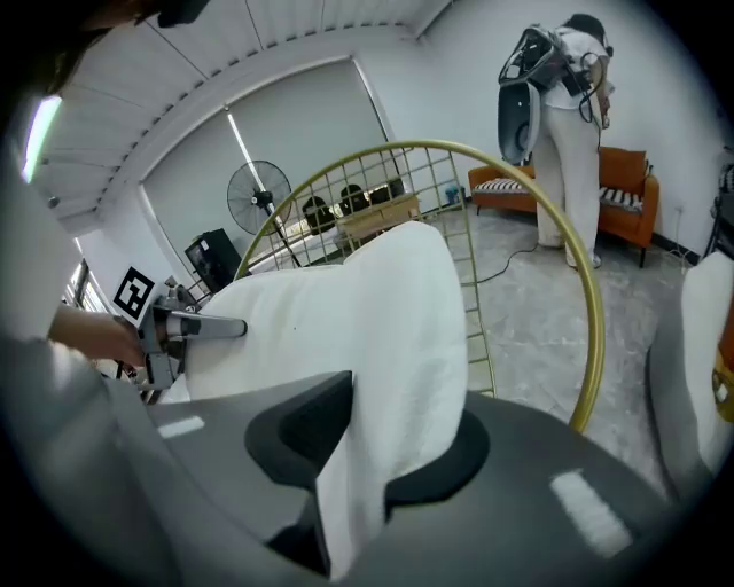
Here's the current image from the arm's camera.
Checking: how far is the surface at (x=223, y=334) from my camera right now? 197 millimetres.
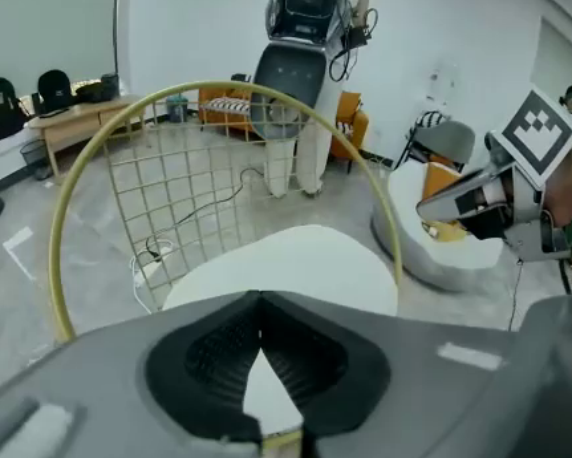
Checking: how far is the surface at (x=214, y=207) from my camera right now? 1118 millimetres.
